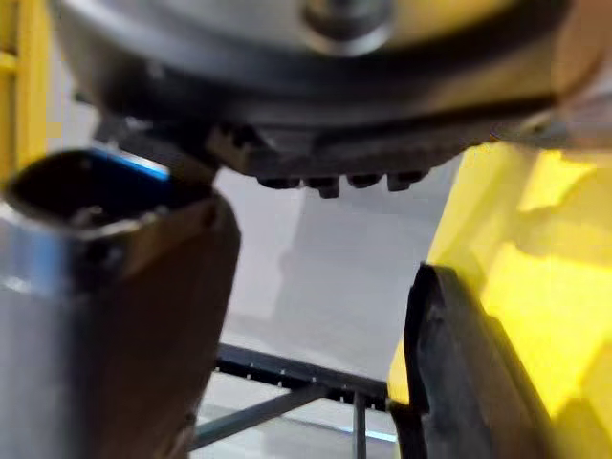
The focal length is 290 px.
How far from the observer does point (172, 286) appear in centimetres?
5.1

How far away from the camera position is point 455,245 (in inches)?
14.05

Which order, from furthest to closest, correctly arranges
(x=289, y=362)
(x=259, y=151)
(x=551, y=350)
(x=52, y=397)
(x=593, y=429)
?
(x=289, y=362) > (x=551, y=350) > (x=593, y=429) > (x=259, y=151) > (x=52, y=397)

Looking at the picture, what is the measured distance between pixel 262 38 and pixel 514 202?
283 mm

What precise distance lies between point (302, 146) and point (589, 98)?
2.73 inches

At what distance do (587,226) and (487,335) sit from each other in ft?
0.298

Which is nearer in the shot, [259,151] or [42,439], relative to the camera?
[42,439]

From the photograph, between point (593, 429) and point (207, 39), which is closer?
point (207, 39)

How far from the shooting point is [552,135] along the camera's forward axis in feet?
0.277

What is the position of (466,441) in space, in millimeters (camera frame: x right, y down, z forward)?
(90, 120, 173)

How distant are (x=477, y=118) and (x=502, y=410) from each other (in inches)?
6.34

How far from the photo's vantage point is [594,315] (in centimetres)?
15.6

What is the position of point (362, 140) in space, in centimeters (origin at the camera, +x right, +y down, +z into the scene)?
(1.0, -2.0, 6.0)

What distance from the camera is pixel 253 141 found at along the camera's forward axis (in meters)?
0.061

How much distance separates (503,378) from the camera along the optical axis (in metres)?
0.166

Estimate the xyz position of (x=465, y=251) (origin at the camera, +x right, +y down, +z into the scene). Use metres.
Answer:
(0.171, 0.015, 0.327)

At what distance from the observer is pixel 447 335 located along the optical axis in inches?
9.06

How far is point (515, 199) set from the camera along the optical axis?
258mm

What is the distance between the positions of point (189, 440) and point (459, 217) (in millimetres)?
380

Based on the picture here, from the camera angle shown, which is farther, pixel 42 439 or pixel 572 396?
pixel 572 396

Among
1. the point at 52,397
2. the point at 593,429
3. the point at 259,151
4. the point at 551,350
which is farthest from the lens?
the point at 551,350

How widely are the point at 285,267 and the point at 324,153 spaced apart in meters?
0.715

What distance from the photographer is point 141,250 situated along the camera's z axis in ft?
0.141
